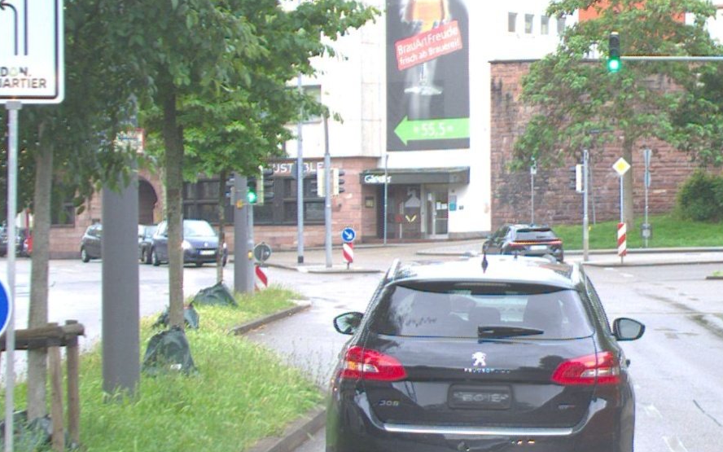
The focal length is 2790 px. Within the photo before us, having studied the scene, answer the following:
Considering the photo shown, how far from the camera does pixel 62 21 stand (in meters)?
14.8

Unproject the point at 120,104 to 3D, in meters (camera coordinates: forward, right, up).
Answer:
(17.24, -1.48, 0.74)

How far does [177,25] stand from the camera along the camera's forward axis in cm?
1575

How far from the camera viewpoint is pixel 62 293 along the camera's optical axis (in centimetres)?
1635

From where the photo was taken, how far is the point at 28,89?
1473 cm

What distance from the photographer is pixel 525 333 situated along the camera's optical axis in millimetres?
14991

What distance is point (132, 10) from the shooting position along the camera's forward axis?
51.6ft

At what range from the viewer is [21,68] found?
14823 mm

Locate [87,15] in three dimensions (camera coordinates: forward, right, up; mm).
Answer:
(14804, -1437, 1101)

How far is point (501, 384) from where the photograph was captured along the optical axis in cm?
1470

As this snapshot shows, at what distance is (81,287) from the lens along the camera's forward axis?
13923mm

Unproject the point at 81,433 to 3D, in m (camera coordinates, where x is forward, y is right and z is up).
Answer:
(16.09, -1.61, -1.19)

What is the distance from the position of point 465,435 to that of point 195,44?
109 inches
